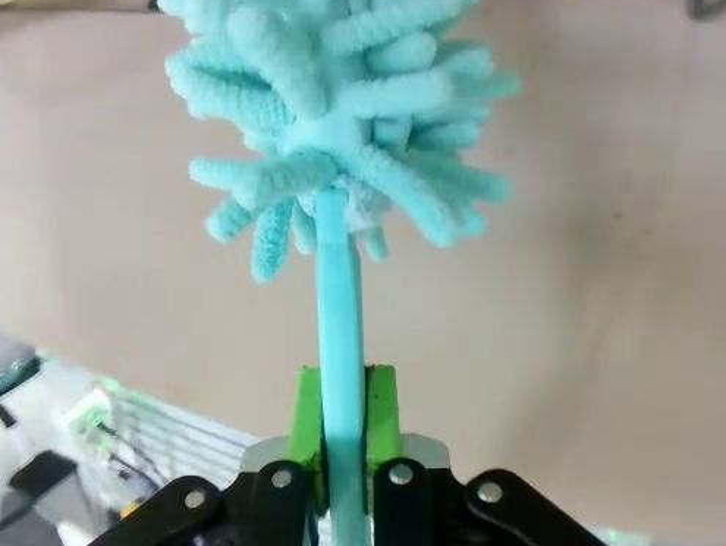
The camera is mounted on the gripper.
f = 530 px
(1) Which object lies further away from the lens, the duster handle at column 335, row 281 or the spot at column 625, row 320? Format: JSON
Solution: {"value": "spot at column 625, row 320"}
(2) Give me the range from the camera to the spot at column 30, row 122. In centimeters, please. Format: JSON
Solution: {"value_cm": 49.7}
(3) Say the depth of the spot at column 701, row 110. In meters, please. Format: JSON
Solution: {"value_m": 0.266}
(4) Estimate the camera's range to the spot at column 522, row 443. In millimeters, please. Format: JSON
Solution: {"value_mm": 394}
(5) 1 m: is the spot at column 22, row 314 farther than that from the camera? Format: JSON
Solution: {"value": false}
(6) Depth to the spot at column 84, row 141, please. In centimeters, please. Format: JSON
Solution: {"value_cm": 47.0}
